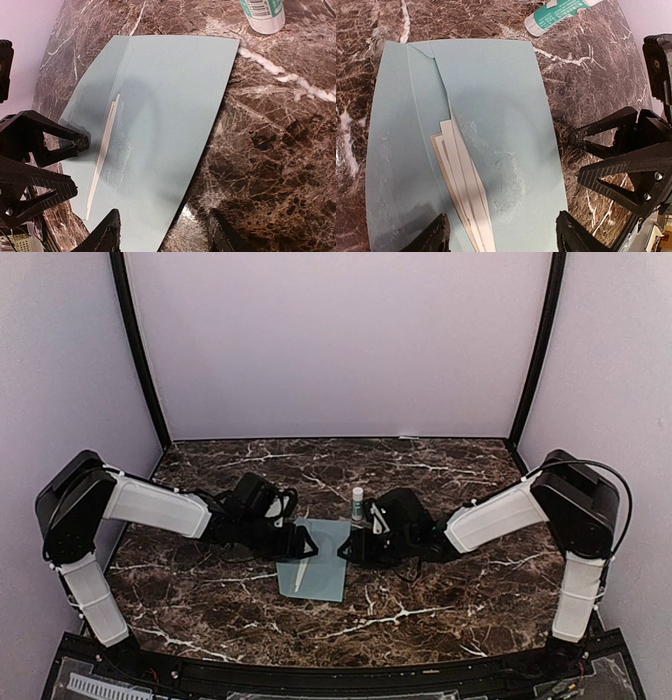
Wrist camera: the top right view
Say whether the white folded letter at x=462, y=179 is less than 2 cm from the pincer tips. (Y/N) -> N
